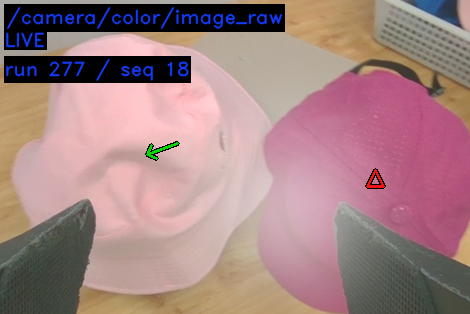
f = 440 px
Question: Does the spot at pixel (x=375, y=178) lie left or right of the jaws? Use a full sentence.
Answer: From the hand's current position, the spot at pixel (x=375, y=178) is to the right.

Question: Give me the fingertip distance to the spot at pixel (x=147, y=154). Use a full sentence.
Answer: The separation between the fingertips and the spot at pixel (x=147, y=154) measures 6.3 inches.

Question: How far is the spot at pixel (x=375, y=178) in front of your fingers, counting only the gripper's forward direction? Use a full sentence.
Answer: Depth-wise, along the approach, the spot at pixel (x=375, y=178) lies in front of the fingers by 4.1 inches.

